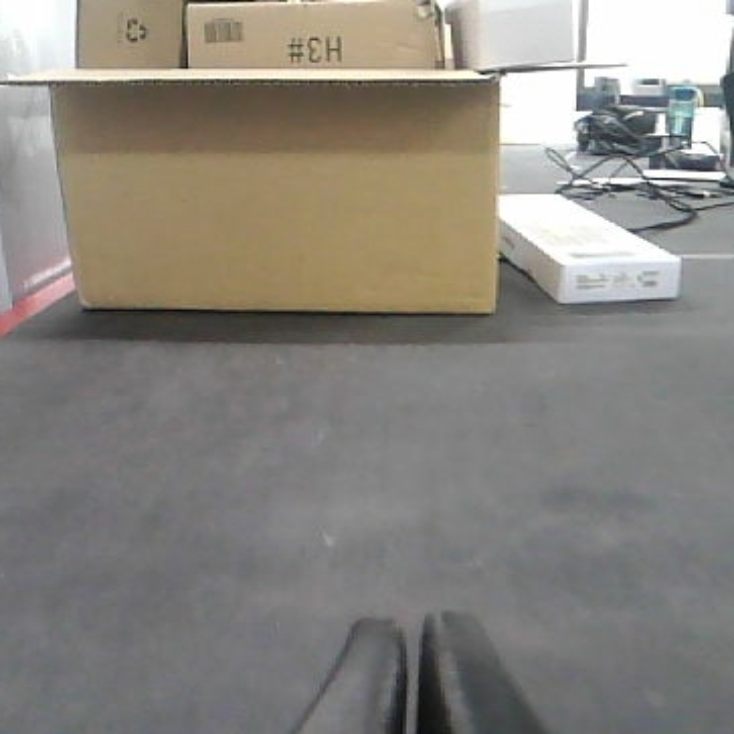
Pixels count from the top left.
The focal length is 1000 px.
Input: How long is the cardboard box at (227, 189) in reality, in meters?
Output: 0.436 meters, roughly.
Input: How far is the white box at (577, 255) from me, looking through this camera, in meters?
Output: Its depth is about 1.121 meters.
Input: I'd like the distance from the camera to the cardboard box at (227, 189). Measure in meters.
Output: Approximately 1.006 meters.
